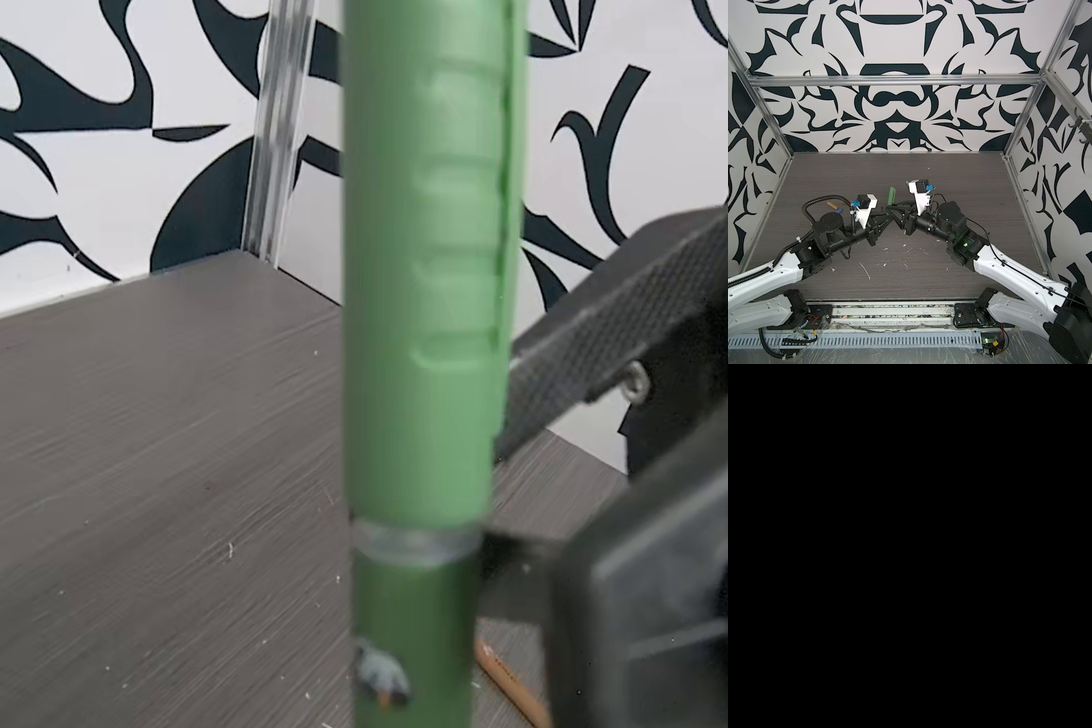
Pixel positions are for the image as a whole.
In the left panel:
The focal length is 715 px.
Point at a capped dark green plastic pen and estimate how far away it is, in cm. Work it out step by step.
Position in the image: (418, 370)
Edge pixels: (343, 453), (492, 453)
Size in pixels = 492 − 343 = 149 px
True size ≈ 1.2 cm
Distance from the camera = focal length × true size / size in pixels = 715 × 1.2 / 149 = 5.8 cm
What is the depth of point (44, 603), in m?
0.40
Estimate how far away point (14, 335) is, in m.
0.60
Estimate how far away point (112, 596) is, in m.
0.42
